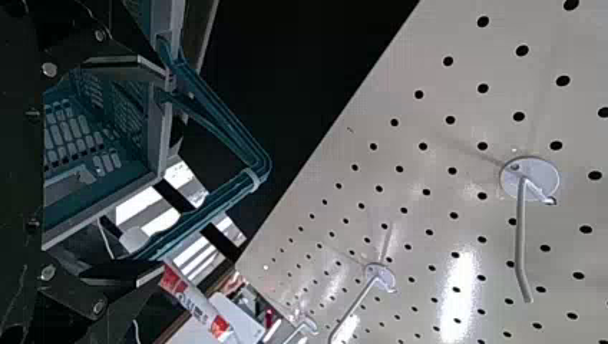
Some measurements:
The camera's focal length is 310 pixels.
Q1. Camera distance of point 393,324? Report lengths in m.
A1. 0.354 m

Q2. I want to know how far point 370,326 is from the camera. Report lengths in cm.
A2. 37.9 cm

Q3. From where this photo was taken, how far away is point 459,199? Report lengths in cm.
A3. 24.7 cm

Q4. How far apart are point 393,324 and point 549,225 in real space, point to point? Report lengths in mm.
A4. 205 mm

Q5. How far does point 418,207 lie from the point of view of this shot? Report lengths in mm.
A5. 270 mm

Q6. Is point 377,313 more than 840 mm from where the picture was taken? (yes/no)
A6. no

